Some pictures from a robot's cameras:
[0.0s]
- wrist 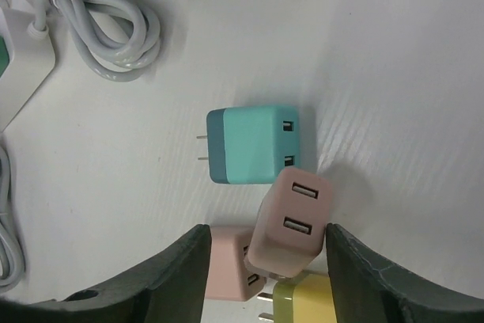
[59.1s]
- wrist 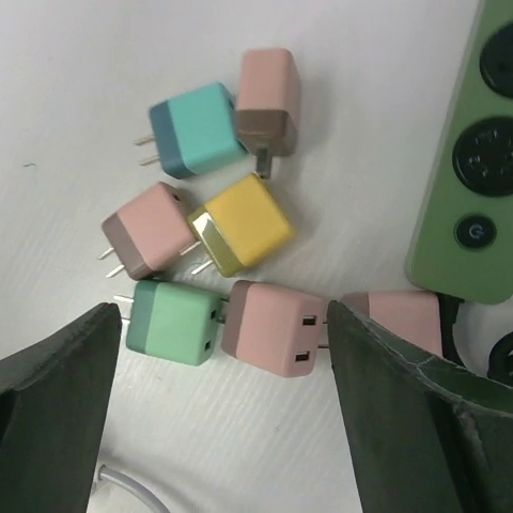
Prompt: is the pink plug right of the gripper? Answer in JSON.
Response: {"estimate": true}

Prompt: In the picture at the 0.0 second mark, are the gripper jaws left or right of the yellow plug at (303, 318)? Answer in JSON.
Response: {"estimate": "left"}

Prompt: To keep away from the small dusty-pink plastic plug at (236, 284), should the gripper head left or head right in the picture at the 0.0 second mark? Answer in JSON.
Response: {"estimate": "right"}

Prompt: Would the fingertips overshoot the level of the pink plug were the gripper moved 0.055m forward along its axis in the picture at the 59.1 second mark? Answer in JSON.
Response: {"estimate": true}

